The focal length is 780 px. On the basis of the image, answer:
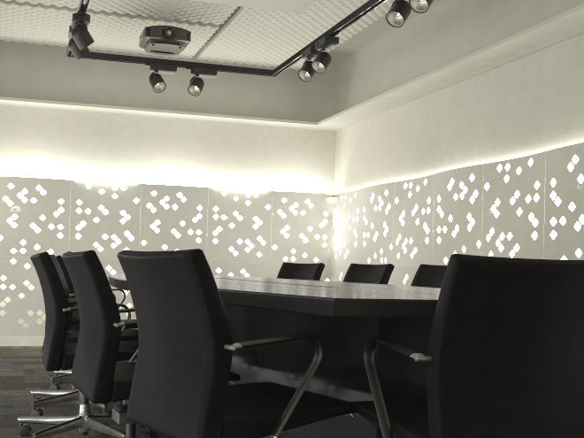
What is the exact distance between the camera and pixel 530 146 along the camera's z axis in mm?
4769

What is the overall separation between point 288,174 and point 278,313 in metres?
4.91

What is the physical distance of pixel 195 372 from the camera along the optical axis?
1.76 metres

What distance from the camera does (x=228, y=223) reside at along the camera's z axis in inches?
274

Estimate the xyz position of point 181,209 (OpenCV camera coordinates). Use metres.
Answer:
(-0.96, -0.09, 6.80)

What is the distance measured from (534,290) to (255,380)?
1.20 m

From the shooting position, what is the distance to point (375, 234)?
6619 millimetres

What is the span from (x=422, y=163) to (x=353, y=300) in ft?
14.3

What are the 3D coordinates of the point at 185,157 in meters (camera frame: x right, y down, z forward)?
(-0.95, -0.55, 6.99)

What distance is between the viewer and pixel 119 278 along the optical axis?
3.30 meters

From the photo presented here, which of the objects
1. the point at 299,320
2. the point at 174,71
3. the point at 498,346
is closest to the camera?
the point at 498,346

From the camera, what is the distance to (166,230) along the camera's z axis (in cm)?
676

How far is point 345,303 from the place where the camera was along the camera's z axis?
1.72 m

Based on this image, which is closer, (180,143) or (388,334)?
(388,334)

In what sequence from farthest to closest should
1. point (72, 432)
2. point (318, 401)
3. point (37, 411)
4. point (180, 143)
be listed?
1. point (180, 143)
2. point (37, 411)
3. point (72, 432)
4. point (318, 401)

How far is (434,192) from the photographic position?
5.62 meters

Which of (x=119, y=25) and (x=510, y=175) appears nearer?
(x=510, y=175)

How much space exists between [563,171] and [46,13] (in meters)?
3.65

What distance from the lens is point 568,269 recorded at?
5.27 feet

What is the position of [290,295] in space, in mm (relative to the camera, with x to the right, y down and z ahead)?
(-3, 182, 1856)

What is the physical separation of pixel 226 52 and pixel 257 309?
4328 mm

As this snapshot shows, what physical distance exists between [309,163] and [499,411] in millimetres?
5858

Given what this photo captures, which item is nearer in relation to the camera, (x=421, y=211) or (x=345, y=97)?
(x=421, y=211)
